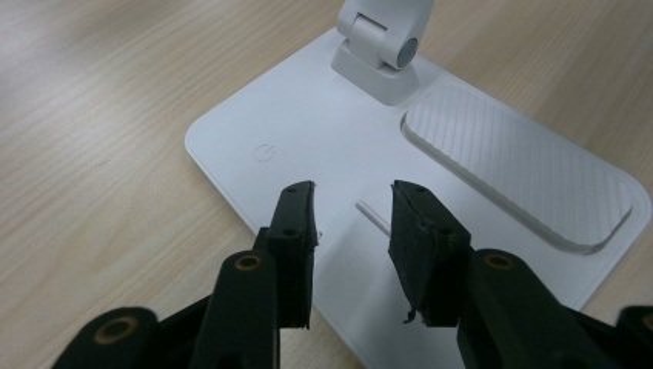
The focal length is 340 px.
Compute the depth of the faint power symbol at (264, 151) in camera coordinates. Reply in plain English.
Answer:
0.154m or so.
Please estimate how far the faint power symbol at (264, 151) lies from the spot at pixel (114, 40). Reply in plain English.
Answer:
Looks like 0.173m.
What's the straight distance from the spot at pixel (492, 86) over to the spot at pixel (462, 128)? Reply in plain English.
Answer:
My estimate is 0.060m.
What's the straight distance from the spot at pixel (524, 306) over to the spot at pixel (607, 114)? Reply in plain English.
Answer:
I'd say 0.166m.
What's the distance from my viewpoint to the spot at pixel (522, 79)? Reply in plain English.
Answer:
About 0.185m.
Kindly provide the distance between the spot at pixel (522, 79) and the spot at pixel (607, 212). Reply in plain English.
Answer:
Best guess: 0.096m.
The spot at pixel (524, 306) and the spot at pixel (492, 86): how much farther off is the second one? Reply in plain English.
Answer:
Something like 0.129m.
